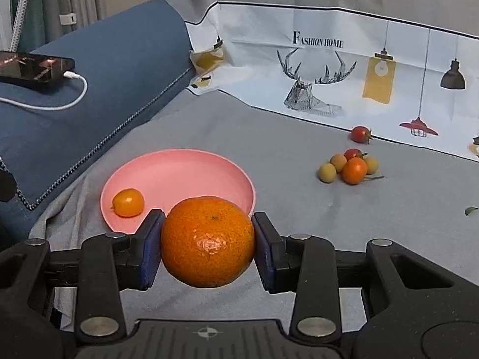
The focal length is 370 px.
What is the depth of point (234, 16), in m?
0.809
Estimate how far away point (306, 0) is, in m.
0.752
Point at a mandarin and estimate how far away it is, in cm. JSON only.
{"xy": [208, 241], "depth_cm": 11.7}
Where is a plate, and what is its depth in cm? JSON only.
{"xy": [183, 172], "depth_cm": 53.5}
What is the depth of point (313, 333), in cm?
5.6
